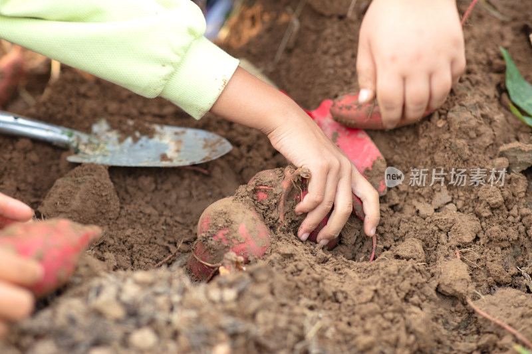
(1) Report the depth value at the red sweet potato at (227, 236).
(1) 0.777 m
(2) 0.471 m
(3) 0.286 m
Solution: (2)
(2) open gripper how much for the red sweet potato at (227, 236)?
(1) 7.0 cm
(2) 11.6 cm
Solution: (1)
